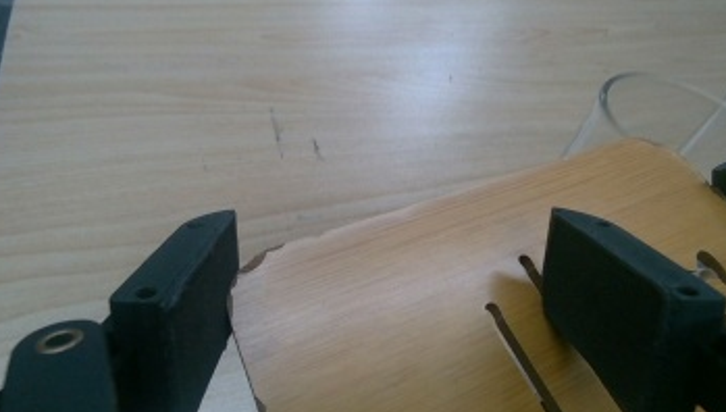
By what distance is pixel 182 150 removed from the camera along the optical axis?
0.24m

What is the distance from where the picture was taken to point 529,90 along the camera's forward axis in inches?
13.55

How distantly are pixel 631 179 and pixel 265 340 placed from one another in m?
0.10

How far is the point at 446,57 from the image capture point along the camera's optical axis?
0.35 metres

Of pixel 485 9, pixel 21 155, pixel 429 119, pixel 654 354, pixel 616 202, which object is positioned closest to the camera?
pixel 654 354

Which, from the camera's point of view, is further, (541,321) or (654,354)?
(541,321)

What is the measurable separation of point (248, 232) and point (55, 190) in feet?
0.32

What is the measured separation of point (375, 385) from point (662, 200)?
8.7 cm

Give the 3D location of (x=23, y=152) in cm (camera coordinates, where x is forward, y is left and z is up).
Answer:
(22.4, 17.4, 2.7)

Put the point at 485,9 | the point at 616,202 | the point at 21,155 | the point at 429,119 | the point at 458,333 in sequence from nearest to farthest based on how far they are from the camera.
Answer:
the point at 458,333 < the point at 616,202 < the point at 21,155 < the point at 429,119 < the point at 485,9

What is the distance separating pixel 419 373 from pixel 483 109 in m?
0.27

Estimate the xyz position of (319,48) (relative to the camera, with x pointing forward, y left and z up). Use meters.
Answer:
(0.330, 0.032, 0.115)

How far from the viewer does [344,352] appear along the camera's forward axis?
0.08 meters

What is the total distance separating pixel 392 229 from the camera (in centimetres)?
9.4

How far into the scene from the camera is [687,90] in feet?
0.70

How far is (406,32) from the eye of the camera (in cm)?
36.6

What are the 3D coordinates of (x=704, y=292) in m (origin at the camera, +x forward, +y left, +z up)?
(0.063, -0.047, -0.012)

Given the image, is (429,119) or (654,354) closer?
(654,354)

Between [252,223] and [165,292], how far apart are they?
0.533 ft

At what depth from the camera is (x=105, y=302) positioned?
0.18 meters

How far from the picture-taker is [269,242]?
0.713ft

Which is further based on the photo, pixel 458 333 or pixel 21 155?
pixel 21 155
